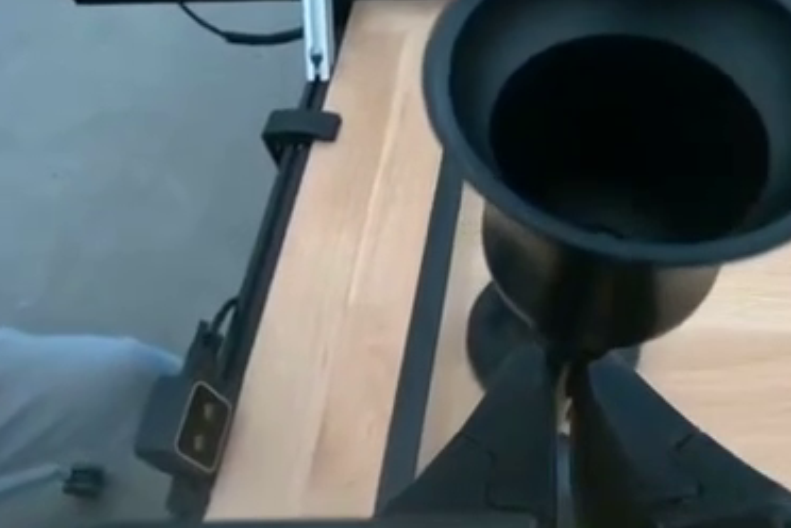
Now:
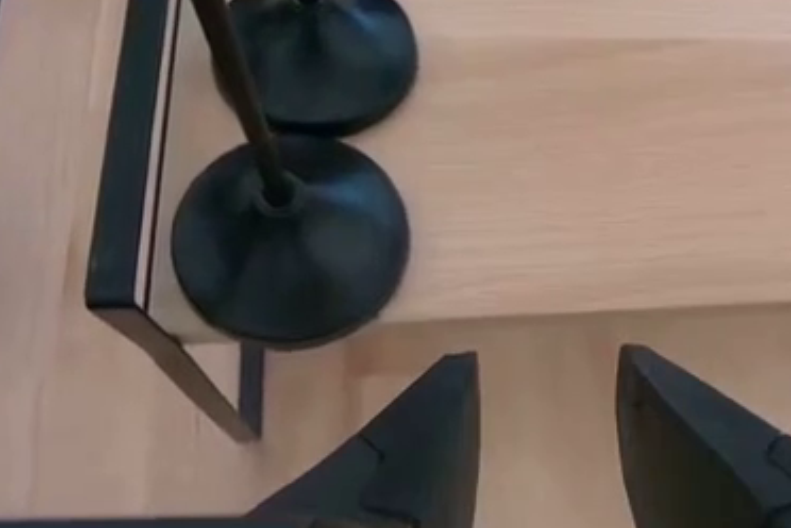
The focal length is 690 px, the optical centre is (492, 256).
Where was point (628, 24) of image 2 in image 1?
out of view
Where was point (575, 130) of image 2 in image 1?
[789, 430]
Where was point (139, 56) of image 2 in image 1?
[421, 356]
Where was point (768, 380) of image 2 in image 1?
out of view
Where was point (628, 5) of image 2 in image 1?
out of view
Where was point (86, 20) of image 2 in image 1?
[355, 225]
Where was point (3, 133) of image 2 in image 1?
[283, 320]
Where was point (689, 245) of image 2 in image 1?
out of view
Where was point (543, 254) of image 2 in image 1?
out of view
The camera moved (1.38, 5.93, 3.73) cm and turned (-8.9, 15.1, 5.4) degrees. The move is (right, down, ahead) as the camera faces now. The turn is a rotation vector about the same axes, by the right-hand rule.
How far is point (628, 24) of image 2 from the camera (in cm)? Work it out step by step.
In image 1: out of view, so can't triangulate
Estimated depth: about 26.5 cm
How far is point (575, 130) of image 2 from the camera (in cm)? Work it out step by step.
In image 1: (789, 430)
Lens distortion: small
Corrected for the turn = (789, 430) rotated by (8.9, -15.1, -5.4) degrees = (596, 293)
Parallax in y = 293 - 130 = 163 px
Pixels from centre = 293 - 256 = 37 px
Depth = (focal length * move down - pixels from centre * move ahead) / parallax = (690 * 5.93 - 37 * 3.73) / 163 = (4091.7 - 138.01) / 163 = 3953.69 / 163 = 24.3 cm
